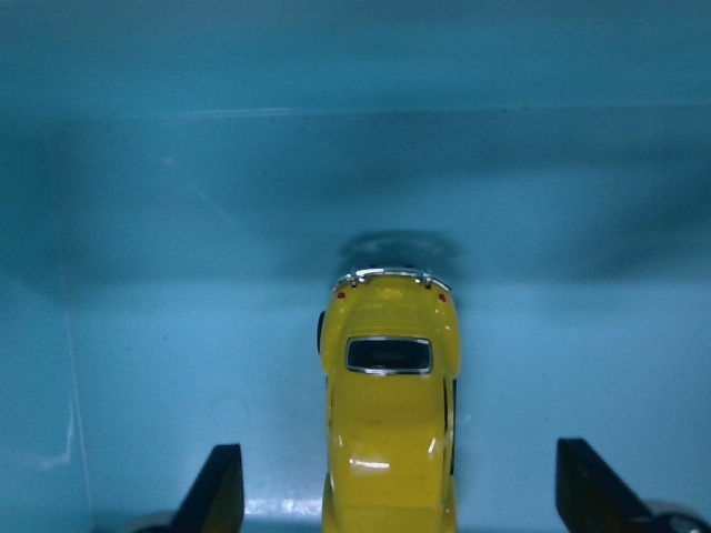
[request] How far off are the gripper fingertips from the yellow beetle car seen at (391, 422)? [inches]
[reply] About 0.4 in.
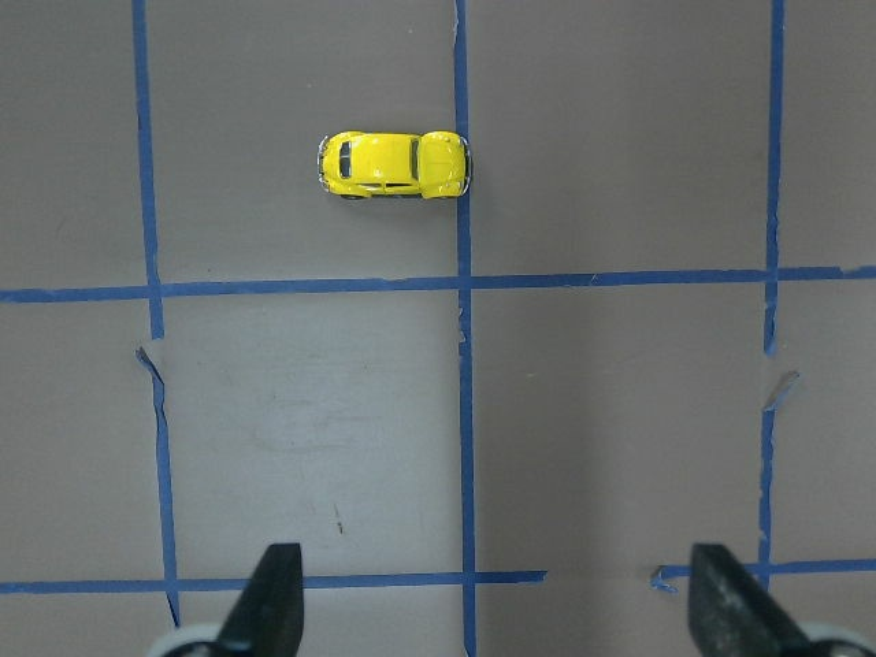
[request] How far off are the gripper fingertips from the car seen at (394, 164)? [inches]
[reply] About 13.4 in.
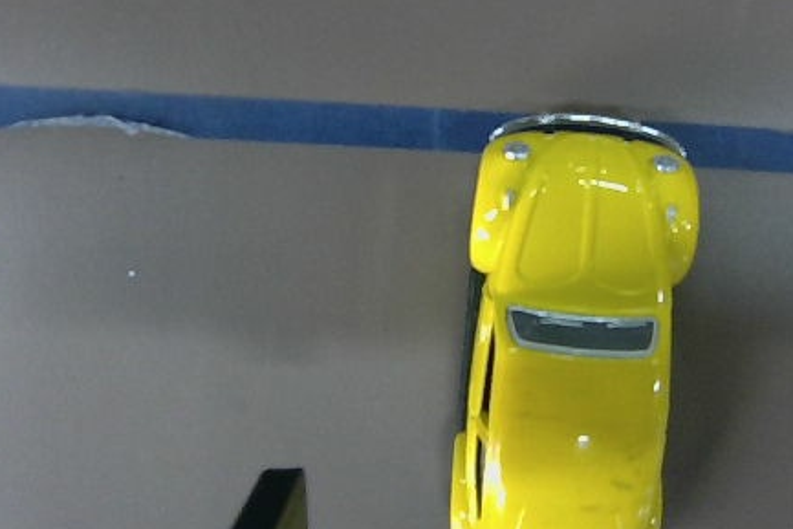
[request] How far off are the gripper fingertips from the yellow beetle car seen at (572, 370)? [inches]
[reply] About 0.9 in.
